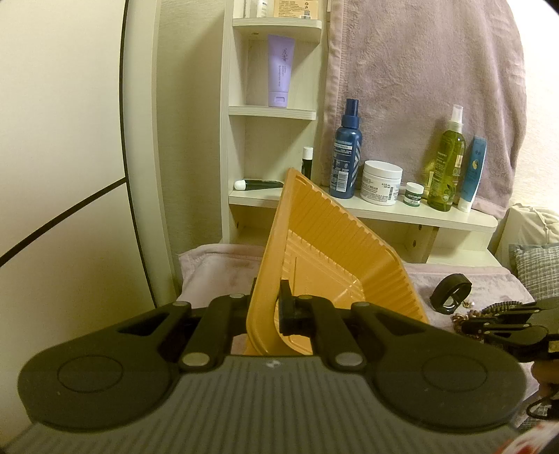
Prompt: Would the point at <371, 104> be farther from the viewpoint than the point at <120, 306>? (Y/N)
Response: N.

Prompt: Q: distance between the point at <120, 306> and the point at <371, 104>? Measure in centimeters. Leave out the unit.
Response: 59.1

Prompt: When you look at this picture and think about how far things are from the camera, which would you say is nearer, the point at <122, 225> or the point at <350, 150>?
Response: point at <350, 150>

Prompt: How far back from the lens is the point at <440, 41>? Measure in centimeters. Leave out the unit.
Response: 28.5

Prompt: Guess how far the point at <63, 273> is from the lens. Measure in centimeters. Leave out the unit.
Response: 28.9

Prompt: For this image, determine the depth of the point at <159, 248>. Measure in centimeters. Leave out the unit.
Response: 51.2

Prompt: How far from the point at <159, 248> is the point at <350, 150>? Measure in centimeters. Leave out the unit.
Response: 41.8

